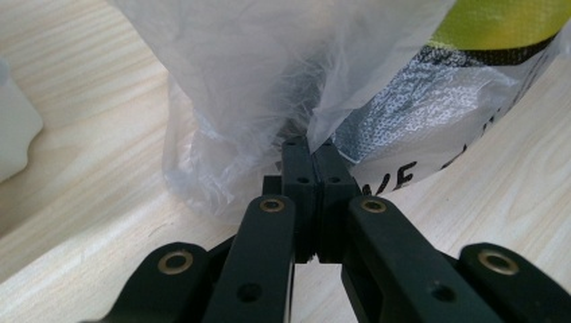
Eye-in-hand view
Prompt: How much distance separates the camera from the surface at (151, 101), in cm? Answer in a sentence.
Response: It's 16.3cm away.

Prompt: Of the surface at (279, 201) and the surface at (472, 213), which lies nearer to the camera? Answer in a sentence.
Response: Pretty sure it's the surface at (279, 201).

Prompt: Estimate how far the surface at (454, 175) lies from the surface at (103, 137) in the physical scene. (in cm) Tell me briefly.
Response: About 19.7cm apart.

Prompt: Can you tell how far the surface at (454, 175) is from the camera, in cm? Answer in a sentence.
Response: The depth is 17.3cm.

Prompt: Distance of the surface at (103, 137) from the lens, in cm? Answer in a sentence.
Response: The depth is 15.0cm.

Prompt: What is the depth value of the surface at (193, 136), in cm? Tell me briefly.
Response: 15.5cm, roughly.

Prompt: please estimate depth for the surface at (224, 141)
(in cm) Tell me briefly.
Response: Around 14.8cm.

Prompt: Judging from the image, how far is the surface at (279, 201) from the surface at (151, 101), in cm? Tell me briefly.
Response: Estimated: 12.1cm.

